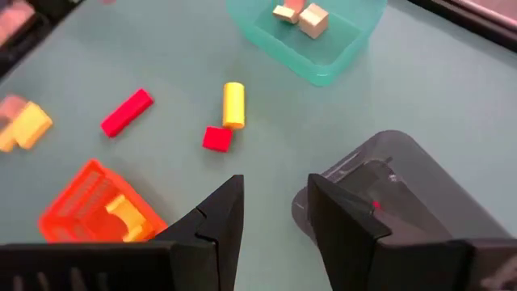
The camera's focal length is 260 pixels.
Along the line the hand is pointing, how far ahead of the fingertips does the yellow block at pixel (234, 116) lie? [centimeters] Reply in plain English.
Approx. 25.4 cm.
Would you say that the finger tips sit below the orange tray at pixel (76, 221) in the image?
No.
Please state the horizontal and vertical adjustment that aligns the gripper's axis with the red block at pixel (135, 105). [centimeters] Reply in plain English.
To center the red block at pixel (135, 105) on the tool axis, the gripper moves 20.5 cm to the left and 3.2 cm down.
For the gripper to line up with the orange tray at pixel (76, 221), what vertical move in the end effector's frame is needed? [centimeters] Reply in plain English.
Approximately 18.1 cm down.
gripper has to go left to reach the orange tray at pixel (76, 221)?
Yes.
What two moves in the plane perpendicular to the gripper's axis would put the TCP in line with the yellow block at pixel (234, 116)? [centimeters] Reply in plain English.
Aligning the claw with the yellow block at pixel (234, 116) in the gripper's frame takes 4.1 cm to the left and 3.4 cm down.
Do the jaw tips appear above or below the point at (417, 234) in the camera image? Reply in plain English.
The jaw tips appear above the point at (417, 234) in the camera image.
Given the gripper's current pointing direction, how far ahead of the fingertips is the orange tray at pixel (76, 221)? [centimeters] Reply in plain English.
The orange tray at pixel (76, 221): 22.1 cm.
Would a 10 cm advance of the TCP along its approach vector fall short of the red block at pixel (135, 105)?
Yes.
